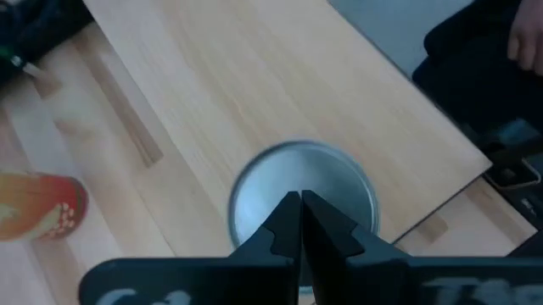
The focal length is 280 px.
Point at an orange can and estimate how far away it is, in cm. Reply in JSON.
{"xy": [38, 207], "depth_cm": 23.8}
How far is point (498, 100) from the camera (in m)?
0.498
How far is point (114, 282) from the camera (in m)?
0.036
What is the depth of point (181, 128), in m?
0.246
